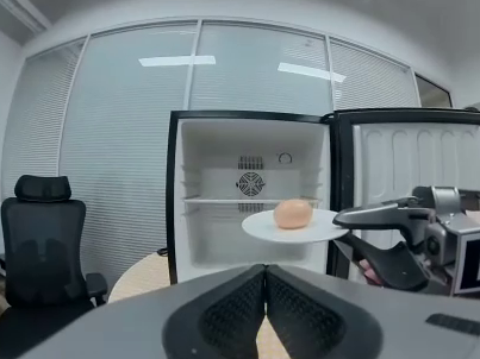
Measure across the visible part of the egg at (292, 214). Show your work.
Physical span ≈ 4.9 cm
Edge pixels: (274, 214), (311, 214)
Span in pixels = 311 - 274 = 37 px
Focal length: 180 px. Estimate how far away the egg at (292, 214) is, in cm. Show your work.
Depth = focal length × physical span / span in pixels = 180 × 4.9 / 37 = 23.8 cm
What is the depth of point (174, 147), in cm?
40.0
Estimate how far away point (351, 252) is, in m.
0.189
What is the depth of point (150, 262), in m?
0.596
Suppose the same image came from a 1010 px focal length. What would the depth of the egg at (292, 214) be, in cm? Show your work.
Depth = focal length × physical span / span in pixels = 1010 × 4.9 / 37 = 133.8 cm
